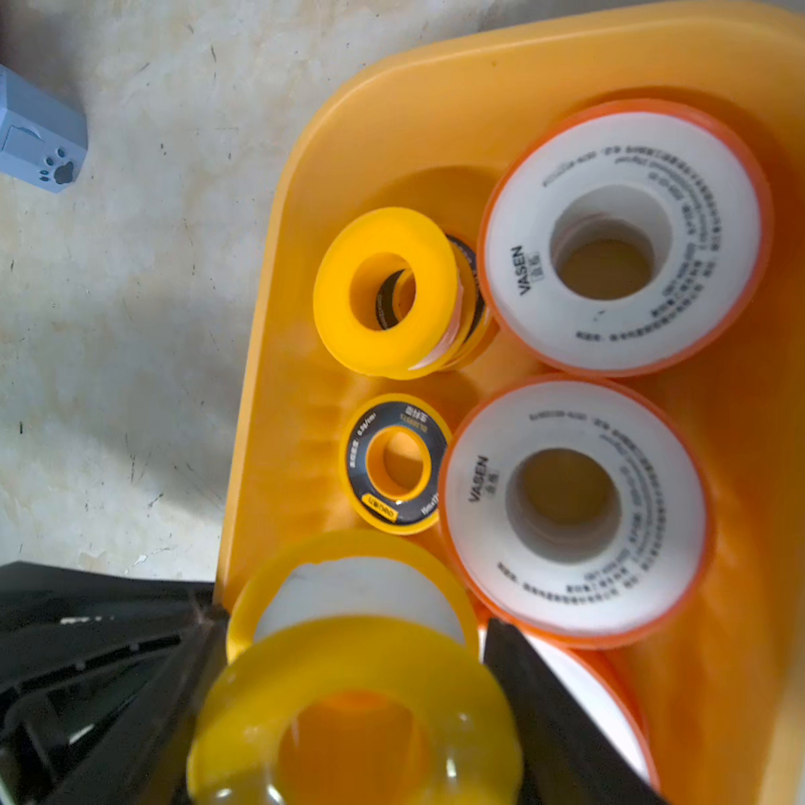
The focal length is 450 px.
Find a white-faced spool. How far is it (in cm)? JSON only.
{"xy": [628, 222], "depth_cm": 13.9}
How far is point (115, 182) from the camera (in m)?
0.309
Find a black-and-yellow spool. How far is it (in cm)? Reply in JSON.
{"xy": [396, 443], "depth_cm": 19.1}
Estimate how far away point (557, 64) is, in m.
0.126
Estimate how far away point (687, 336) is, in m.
0.118
